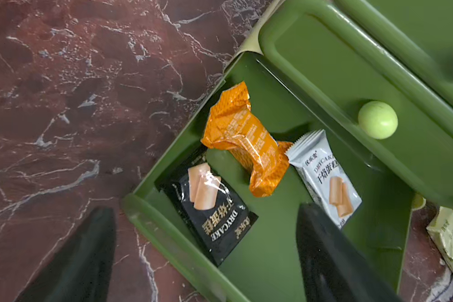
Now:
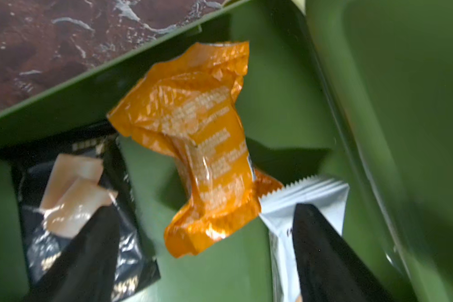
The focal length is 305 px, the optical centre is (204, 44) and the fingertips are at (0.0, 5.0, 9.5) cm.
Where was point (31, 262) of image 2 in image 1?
[197, 229]
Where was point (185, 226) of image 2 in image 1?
[257, 185]
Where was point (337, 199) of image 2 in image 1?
[322, 137]
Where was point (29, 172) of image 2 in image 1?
[179, 183]
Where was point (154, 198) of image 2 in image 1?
[237, 181]
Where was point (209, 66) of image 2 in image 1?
[231, 100]
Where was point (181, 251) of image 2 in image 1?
[260, 194]
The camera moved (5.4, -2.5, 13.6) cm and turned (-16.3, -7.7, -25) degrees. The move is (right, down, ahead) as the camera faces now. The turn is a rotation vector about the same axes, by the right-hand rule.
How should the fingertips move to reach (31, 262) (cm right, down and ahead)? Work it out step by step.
Match in image 1: (197, 229)
Lens distortion: small
With the camera's turn undone = (197, 229) rotated by (16.3, 7.7, 25) degrees = (184, 118)
Shift in x = 184 - 31 = 153 px
Pixels from centre = 184 - 204 = -20 px
Depth = (focal length × move right - pixels from centre × move ahead) / shift = (305 × 5.4 - (-20) × 13.6) / 153 = (1647 - (-272)) / 153 = 1919 / 153 = 12.5 cm
Right of the camera ≈ -7.2 cm
Down from the camera ≈ 8.4 cm
From the fingertips = (right, down, depth) - fingertips = (-7.2, 8.4, 12.5) - (0.0, 5.0, 9.5) = (-7.2, 3.4, 3.0) cm
Between the fingers? no
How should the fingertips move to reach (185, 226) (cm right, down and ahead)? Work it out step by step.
Match in image 1: (257, 185)
Lens distortion: small
With the camera's turn undone = (257, 185) rotated by (16.3, 7.7, 25) degrees = (250, 110)
Shift in y = 110 - 226 = -116 px
Pixels from centre = 110 - 44 = 66 px
Depth = (focal length × move down - pixels from centre × move ahead) / shift = (305 × (-2.5) - 66 × 13.6) / (-116) = (-762.5 - 897.6) / (-116) = -1660.1 / (-116) = 14.3 cm
Right of the camera ≈ -0.9 cm
Down from the camera ≈ 8.0 cm
From the fingertips = (right, down, depth) - fingertips = (-0.9, 8.0, 14.3) - (0.0, 5.0, 9.5) = (-0.9, 3.0, 4.8) cm
Between the fingers? no
